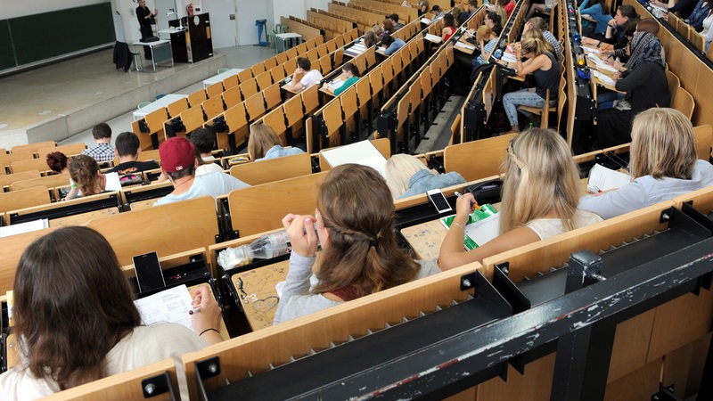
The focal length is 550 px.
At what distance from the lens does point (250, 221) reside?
315cm

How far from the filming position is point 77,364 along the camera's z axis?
1.36m

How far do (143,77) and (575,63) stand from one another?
8.73 m

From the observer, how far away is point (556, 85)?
5602mm

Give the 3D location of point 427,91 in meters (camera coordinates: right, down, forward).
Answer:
(0.83, -1.28, 6.50)

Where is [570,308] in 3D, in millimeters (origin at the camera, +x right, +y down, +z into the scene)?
(382, 193, 990)

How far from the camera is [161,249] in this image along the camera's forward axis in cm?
291

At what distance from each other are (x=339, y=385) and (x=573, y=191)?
1545mm

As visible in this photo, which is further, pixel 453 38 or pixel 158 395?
pixel 453 38

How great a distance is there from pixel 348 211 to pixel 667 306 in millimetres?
956

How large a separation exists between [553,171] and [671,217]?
0.49m

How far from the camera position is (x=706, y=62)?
465 centimetres

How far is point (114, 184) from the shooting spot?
13.6 ft

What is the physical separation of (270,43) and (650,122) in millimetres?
13584

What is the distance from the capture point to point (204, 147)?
4789 mm

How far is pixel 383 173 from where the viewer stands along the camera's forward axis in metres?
3.45

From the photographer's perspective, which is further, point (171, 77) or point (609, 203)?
point (171, 77)

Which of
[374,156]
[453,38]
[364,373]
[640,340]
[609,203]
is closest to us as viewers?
[364,373]

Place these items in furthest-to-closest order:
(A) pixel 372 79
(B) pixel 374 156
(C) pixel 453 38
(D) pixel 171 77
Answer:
(D) pixel 171 77, (C) pixel 453 38, (A) pixel 372 79, (B) pixel 374 156

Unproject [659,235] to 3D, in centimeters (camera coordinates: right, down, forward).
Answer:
(88, 10, 161)

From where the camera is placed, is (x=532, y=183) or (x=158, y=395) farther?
(x=532, y=183)

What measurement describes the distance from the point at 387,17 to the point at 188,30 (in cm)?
441

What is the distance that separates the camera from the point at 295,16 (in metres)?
15.0
